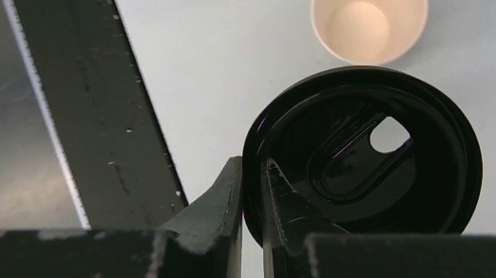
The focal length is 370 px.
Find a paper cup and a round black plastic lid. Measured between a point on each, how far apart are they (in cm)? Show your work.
Paper cup: at (369, 2), depth ≈ 37.0 cm
Round black plastic lid: at (419, 187), depth ≈ 15.2 cm
Difference across the image ≈ 15.4 cm
Depth difference = 37.0 − 15.2 = 21.8 cm
Straight-line distance = √(difference across the image² + depth difference²) = √(15.4² + 21.8²) = 26.7 cm
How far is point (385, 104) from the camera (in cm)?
14.4
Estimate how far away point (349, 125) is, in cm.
15.0
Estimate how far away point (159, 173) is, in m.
0.41
